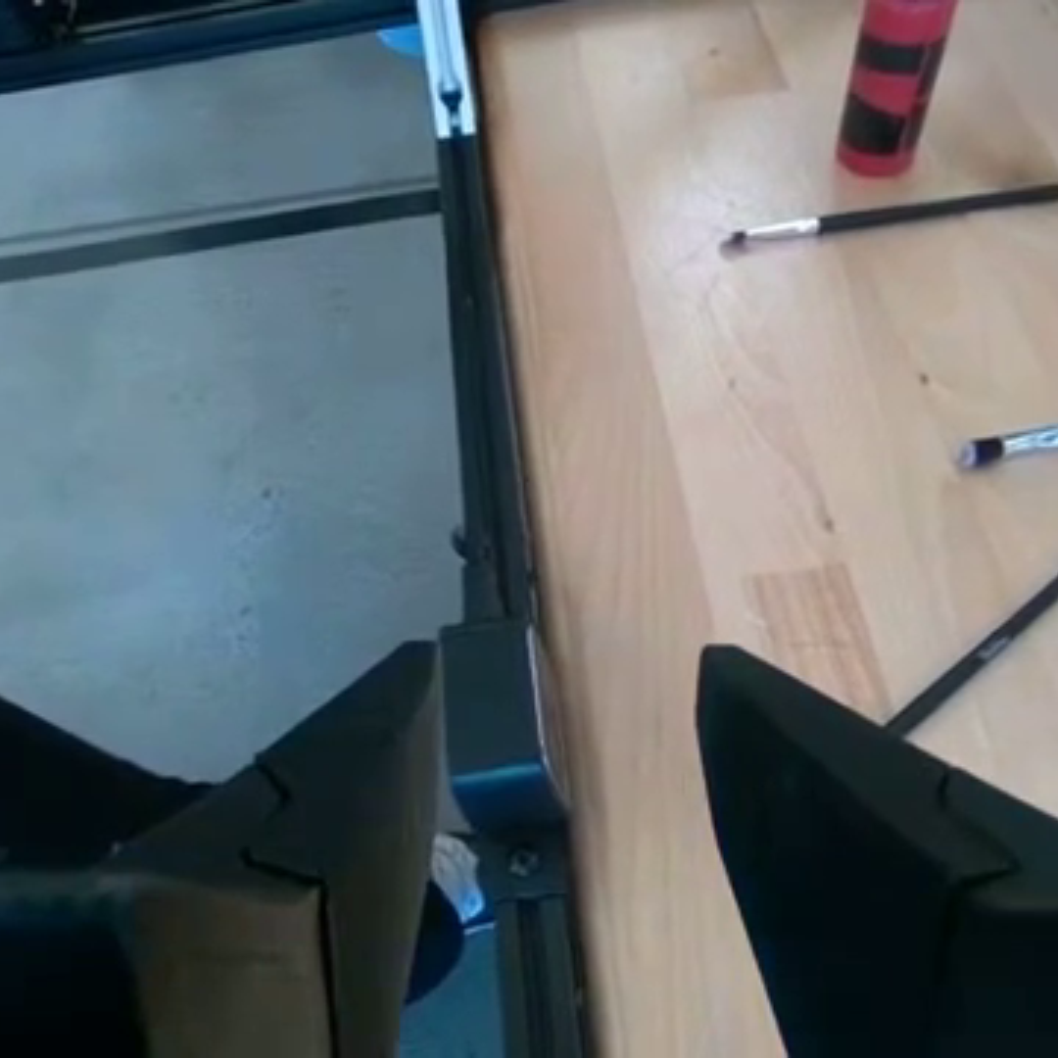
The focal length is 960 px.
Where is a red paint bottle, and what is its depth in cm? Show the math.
Location: (889, 69)
Opposite edges: (851, 73), (928, 92)
Apparent span = √((928 - 851)² + (92 - 73)²) = 79 px
Actual span ≈ 3.1 cm
Depth = focal length × actual span / apparent span = 960 × 3.1 / 79 = 37.7 cm
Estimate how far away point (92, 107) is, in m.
2.063
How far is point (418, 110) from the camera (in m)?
1.902
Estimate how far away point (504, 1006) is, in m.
0.255
